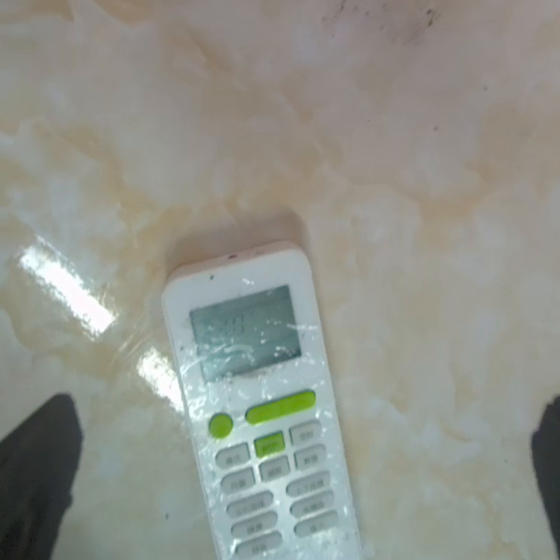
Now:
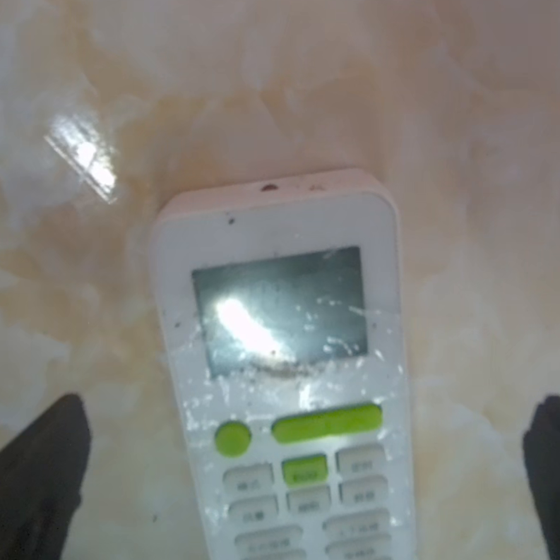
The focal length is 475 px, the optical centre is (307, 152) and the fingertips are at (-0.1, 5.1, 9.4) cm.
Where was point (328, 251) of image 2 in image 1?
[269, 289]
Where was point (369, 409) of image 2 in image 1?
[307, 394]
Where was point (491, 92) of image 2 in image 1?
[359, 186]
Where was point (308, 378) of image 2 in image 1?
[265, 377]
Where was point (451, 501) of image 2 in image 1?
[380, 475]
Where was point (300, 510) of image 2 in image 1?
[269, 476]
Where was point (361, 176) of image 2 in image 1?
[287, 244]
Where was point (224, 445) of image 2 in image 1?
[215, 432]
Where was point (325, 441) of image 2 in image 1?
[281, 421]
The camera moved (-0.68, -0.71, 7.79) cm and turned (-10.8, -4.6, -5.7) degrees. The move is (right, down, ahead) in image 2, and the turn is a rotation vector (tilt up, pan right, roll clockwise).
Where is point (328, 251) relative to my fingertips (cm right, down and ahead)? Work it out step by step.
In image 1: (269, 289)
Lens distortion: small, but non-square pixels can throw off triangulation
Depth by eye ~ 10.6 cm
Right of the camera ~ 0.5 cm
Down from the camera ~ 2.0 cm
From the fingertips = (right, down, depth) - fingertips = (0.5, 2.0, 10.6) - (-0.1, 5.1, 9.4) = (0.6, -3.1, 1.2) cm
Between the fingers? no
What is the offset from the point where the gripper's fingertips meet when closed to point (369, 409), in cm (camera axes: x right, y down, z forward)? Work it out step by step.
In image 1: (307, 394)
Lens distortion: small
With the camera's turn undone = (307, 394) rotated by (10.8, 4.6, 5.7) degrees = (326, 291)
Parallax in y = 291 - 409 = -118 px
Pixels from centre = 291 - 152 = 139 px
Depth = (focal length * move down - pixels from centre * move ahead) / parallax = (475 * (-0.71) - 139 * 7.79) / (-118) = (-337.25 - 1082.81) / (-118) = -1420.06 / (-118) = 12.0 cm
Right of the camera ~ 1.6 cm
Down from the camera ~ 6.1 cm
From the fingertips = (right, down, depth) - fingertips = (1.6, 6.1, 12.0) - (-0.1, 5.1, 9.4) = (1.7, 1.0, 2.6) cm
Between the fingers? no
